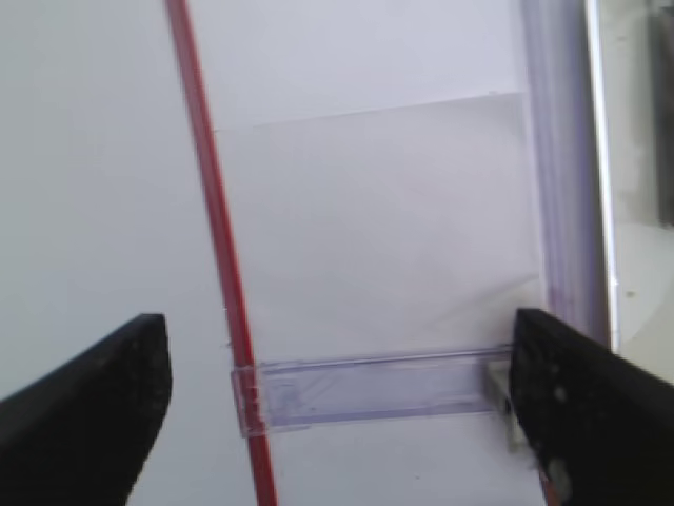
how far the red strip from gripper fingers
Answer:
16.1 cm
